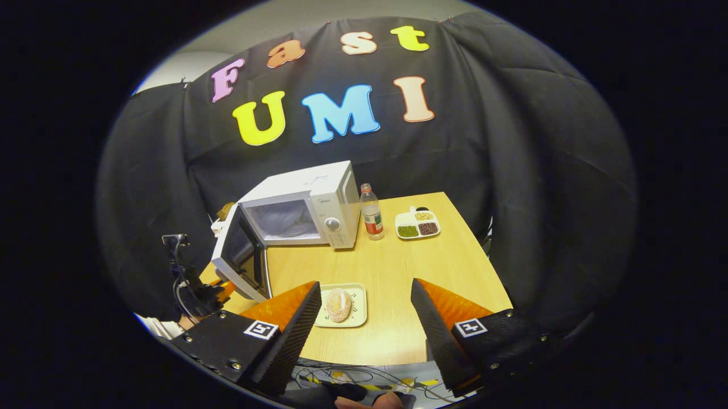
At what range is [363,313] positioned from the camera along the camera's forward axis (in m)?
0.38

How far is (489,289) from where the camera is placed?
339 mm

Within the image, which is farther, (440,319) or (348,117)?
(348,117)

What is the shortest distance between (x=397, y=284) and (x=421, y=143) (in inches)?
28.82

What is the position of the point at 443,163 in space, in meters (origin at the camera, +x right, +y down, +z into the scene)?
(0.406, -0.265, 0.844)

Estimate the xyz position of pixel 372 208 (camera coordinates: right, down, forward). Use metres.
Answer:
(0.025, -0.001, 0.565)

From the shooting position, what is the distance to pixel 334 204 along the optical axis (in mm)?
500

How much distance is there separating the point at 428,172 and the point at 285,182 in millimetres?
674

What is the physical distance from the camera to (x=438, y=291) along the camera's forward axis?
0.394ft

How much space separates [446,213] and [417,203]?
148 mm

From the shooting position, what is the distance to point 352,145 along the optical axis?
0.84 m

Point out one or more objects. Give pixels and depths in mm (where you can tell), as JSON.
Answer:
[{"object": "wooden table", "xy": [397, 272], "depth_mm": 476}, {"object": "small pale tray", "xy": [358, 309], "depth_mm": 390}, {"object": "clear bottle", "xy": [371, 212]}, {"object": "microwave oven", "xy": [307, 205], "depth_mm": 549}]

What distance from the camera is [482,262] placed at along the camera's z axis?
1.375ft

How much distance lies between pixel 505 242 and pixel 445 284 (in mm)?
506

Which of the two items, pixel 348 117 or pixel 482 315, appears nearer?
pixel 482 315

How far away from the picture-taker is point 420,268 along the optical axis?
18.48 inches

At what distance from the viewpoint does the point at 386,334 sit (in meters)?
0.31

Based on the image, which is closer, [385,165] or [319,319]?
[319,319]
